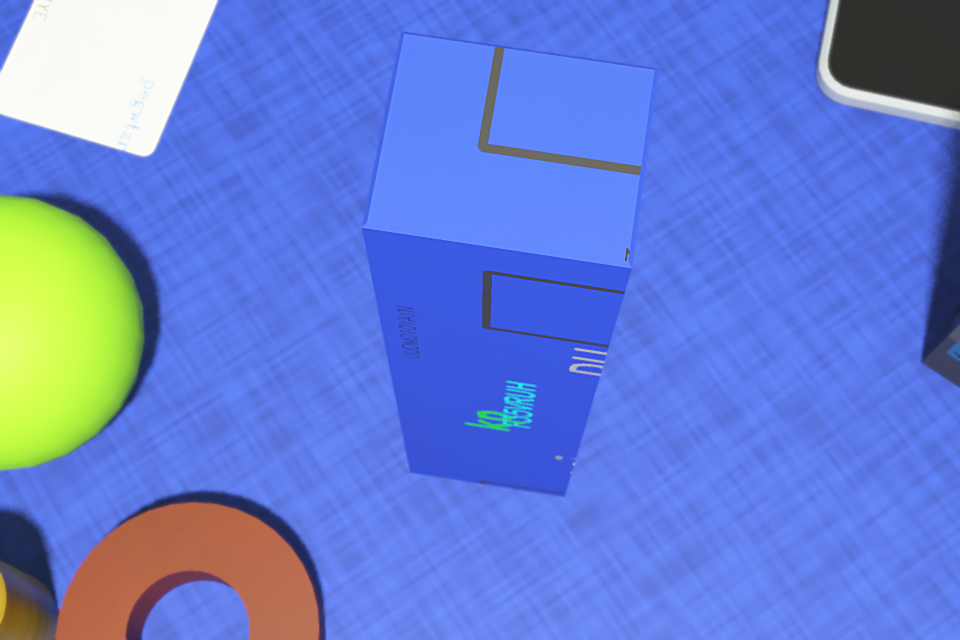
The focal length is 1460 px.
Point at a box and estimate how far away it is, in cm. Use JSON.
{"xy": [503, 249], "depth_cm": 23.5}
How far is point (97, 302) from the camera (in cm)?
37.0
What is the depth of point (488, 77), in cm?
24.3
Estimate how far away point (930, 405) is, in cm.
41.8
